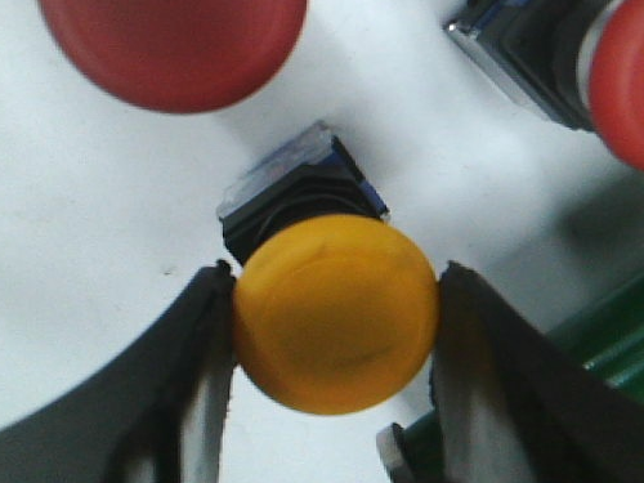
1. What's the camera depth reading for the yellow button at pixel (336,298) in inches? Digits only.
4.4
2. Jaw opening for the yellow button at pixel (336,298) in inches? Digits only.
1.5
